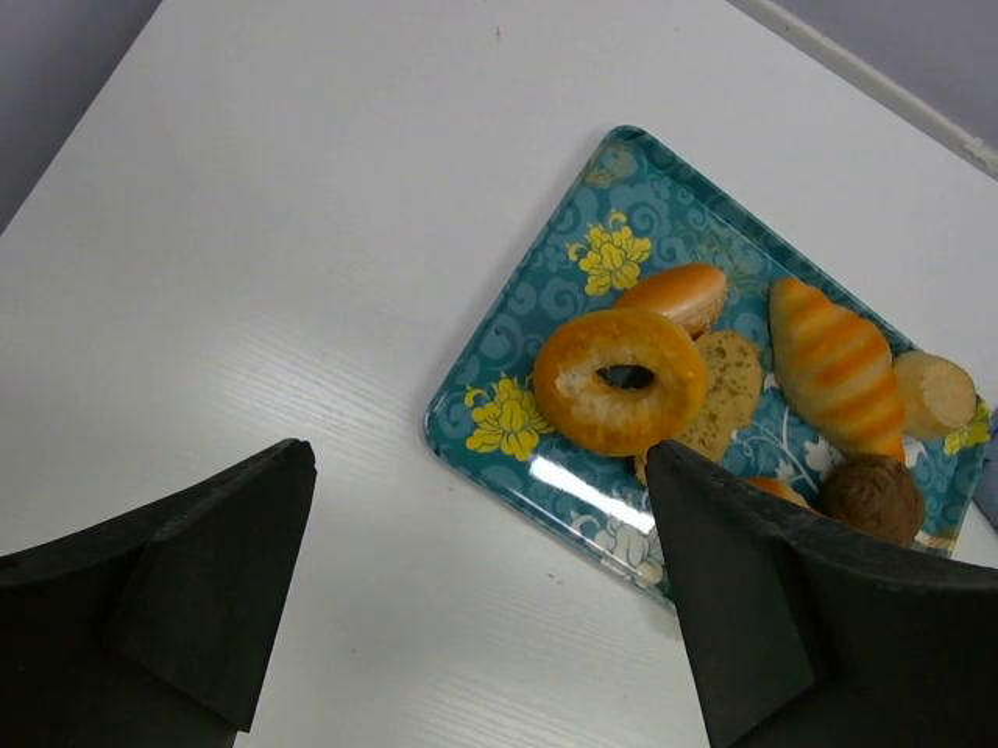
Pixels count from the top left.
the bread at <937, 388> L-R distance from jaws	Right 310 mm.
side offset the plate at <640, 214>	Right 101 mm.
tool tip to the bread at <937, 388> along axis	180 mm.
